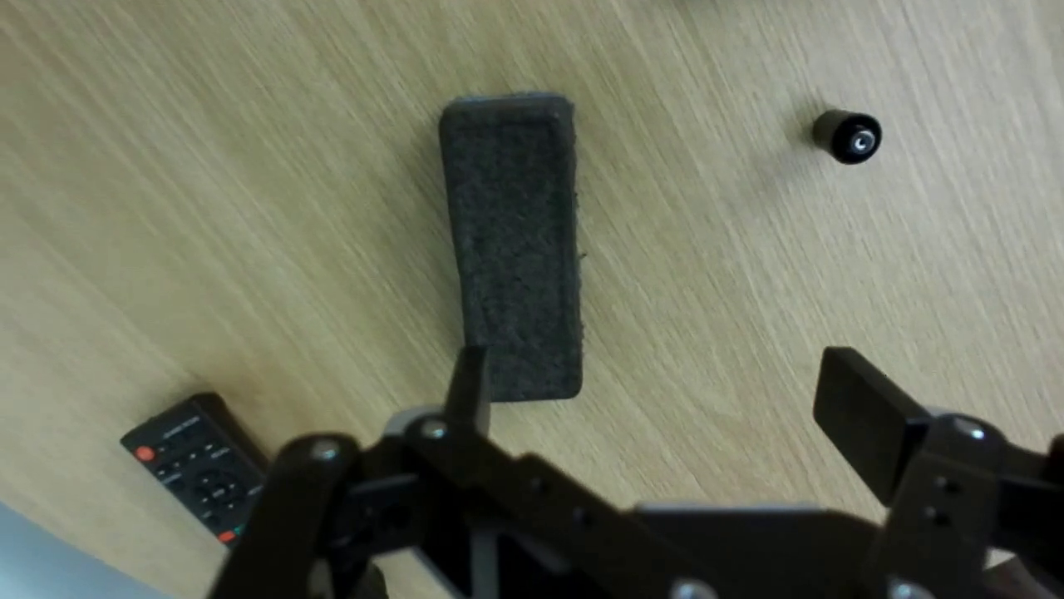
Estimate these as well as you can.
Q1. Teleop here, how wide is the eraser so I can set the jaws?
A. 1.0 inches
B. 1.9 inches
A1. B

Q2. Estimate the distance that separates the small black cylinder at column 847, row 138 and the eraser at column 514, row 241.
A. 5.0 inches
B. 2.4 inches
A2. A

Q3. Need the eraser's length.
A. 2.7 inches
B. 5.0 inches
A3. B

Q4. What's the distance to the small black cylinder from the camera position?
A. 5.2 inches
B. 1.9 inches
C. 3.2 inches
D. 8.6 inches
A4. D

